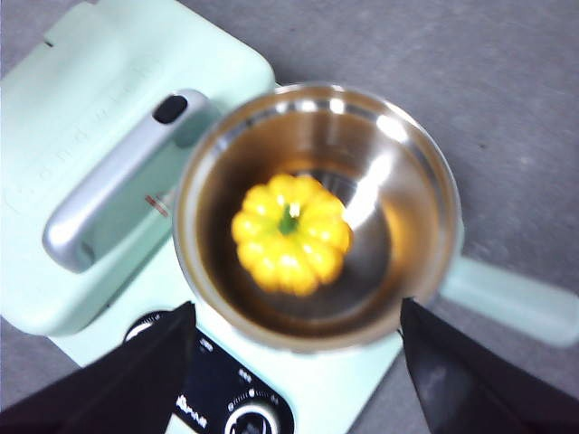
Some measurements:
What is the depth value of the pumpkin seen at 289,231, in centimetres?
25.2 cm.
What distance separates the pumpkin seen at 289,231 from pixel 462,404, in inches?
6.9 in.
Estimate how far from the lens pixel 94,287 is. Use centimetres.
26.9 cm.
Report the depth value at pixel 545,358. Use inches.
13.0 in.
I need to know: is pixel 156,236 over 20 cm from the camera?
Yes.
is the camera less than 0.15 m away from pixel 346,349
No.
